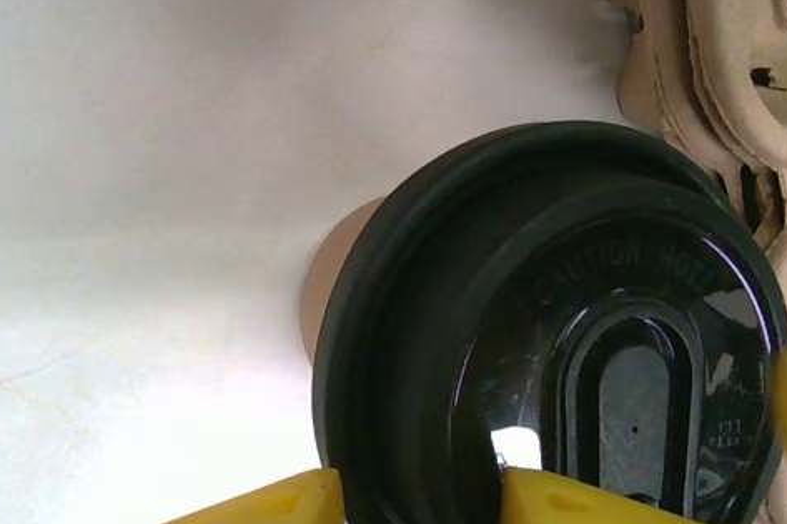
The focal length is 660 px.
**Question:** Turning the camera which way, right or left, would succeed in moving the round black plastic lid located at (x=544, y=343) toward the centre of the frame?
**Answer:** Right

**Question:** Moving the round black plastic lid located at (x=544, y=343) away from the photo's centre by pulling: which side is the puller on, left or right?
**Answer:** Right

